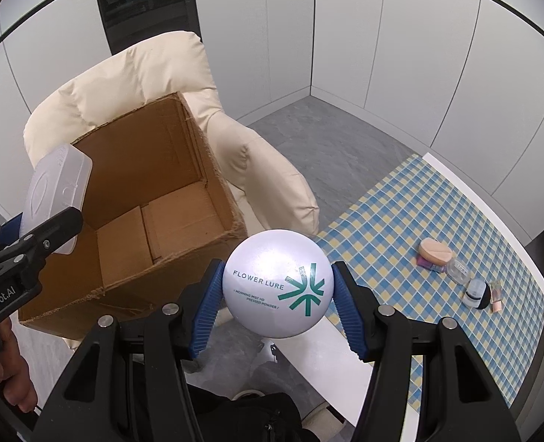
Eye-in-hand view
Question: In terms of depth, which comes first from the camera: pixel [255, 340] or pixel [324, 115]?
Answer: Pixel [255, 340].

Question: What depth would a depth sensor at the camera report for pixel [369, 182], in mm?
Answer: 1008 mm.

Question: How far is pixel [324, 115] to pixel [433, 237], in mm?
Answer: 1179 mm.

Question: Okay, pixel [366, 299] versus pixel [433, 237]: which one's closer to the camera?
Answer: Pixel [366, 299].

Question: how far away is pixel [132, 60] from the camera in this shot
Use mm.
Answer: 362 mm.

